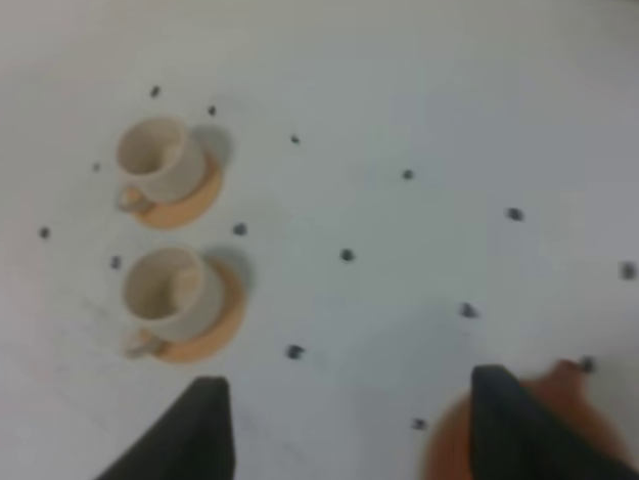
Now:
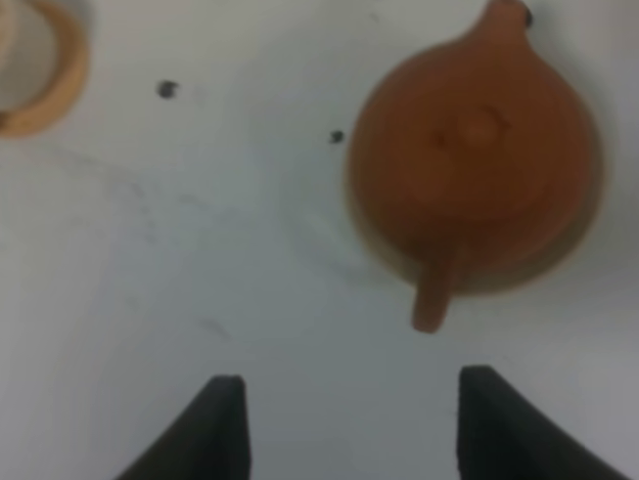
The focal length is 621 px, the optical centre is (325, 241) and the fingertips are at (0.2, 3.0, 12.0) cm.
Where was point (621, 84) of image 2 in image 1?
out of view
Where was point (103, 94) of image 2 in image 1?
[246, 344]
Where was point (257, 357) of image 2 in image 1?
out of view
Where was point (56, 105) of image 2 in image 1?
[210, 345]
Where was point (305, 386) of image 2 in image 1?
out of view
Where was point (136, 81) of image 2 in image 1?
[274, 339]
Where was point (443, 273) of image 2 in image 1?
out of view
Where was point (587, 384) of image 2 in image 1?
out of view
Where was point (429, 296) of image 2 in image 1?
out of view
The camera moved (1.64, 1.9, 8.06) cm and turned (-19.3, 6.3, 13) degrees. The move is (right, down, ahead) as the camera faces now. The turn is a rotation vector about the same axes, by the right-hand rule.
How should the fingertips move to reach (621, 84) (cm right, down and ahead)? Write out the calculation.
Same point in image 1: out of view, so can't triangulate
Estimated depth ~ 26.9 cm
Right of the camera ~ 12.6 cm
Down from the camera ~ -6.7 cm
Offset = (right, down, depth) - fingertips = (12.6, -6.7, 26.9) - (0.2, 3.0, 12.0) = (12.4, -9.7, 14.9) cm
Between the fingers? no
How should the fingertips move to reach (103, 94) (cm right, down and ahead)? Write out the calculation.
Same point in image 1: (246, 344)
Lens distortion: small
With the camera's turn undone = (246, 344) rotated by (19.3, -6.3, -13) degrees = (177, 158)
Shift in x = 177 - 103 = 74 px
Pixels from centre = 177 - 325 = -148 px
Depth = (focal length * move right - pixels from centre * move ahead) / shift = (621 * 1.64 - (-148) * 8.06) / 74 = (1018.44 - (-1192.88)) / 74 = 2211.32 / 74 = 29.9 cm
Right of the camera ~ -10.5 cm
Down from the camera ~ -7.0 cm
Offset = (right, down, depth) - fingertips = (-10.5, -7.0, 29.9) - (0.2, 3.0, 12.0) = (-10.7, -10.0, 17.9) cm
Between the fingers? no
